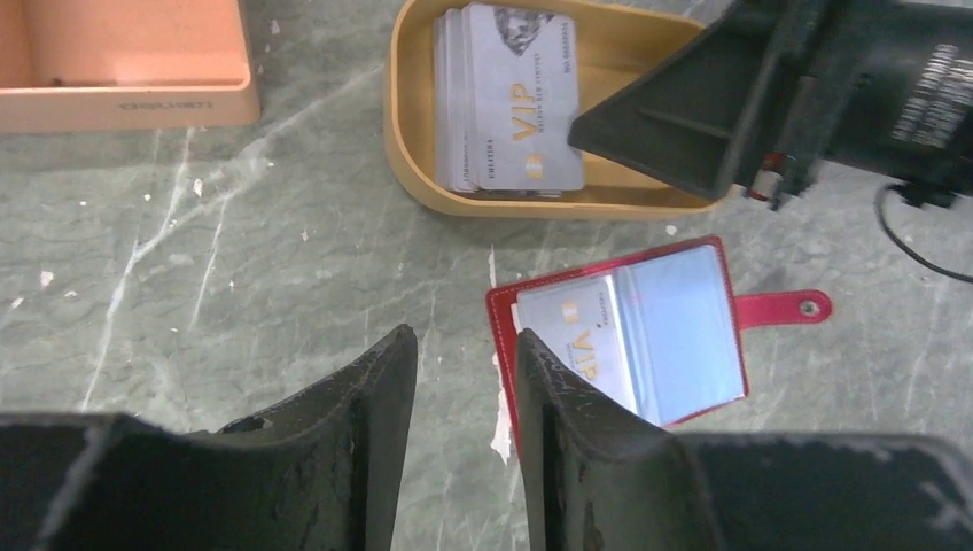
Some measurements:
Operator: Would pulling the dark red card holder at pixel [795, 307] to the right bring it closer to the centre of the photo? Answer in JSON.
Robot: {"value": "no"}
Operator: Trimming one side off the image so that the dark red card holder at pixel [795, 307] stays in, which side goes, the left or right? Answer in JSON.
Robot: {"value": "left"}
